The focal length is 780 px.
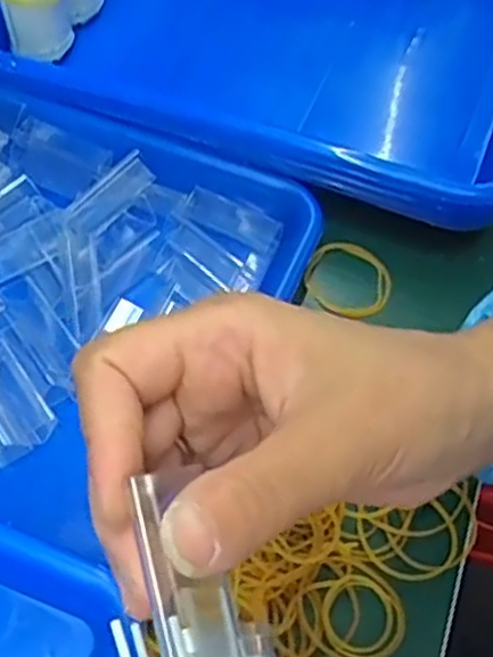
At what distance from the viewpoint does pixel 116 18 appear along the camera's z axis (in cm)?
58.2

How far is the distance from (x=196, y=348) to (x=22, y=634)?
0.178m

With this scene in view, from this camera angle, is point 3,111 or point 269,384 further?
point 3,111

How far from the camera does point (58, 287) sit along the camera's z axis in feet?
1.291

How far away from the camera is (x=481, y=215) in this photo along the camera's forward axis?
0.429 m

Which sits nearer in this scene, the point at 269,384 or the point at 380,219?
the point at 269,384

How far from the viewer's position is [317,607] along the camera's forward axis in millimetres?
330

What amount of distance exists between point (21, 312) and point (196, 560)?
0.248 meters

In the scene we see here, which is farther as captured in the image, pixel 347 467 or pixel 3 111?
pixel 3 111

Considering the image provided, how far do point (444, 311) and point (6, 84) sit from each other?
29.0 centimetres

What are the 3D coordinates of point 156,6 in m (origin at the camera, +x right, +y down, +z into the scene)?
(-0.066, -0.230, 0.586)

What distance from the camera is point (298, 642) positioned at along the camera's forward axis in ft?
1.053

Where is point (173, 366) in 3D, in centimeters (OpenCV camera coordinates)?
(-1.9, 1.0, 20.4)

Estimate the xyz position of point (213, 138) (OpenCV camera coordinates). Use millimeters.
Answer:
(-19, -102, 439)

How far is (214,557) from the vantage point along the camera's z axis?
17.2 centimetres

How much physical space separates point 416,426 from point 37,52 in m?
0.377

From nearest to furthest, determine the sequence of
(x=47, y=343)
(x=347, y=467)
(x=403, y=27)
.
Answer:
(x=347, y=467) < (x=47, y=343) < (x=403, y=27)

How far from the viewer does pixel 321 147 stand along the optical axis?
429 mm

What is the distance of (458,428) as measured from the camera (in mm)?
213

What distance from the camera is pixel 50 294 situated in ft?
1.288

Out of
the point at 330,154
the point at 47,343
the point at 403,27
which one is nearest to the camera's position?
the point at 47,343

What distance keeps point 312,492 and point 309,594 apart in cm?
16.4

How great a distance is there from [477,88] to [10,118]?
11.42 inches
